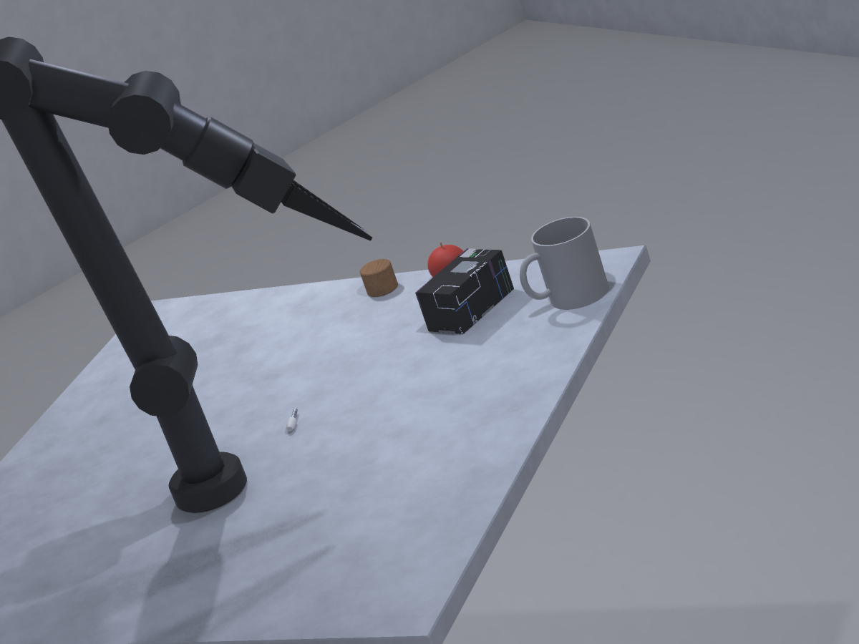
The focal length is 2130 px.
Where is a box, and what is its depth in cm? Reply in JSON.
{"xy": [464, 290], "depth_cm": 305.8}
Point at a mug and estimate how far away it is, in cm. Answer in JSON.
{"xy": [567, 264], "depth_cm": 299.4}
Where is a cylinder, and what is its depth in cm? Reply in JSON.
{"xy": [379, 277], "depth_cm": 325.1}
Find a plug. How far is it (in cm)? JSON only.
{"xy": [292, 421], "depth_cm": 296.0}
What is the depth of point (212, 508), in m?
2.820
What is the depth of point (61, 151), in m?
2.636
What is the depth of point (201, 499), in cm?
281.4
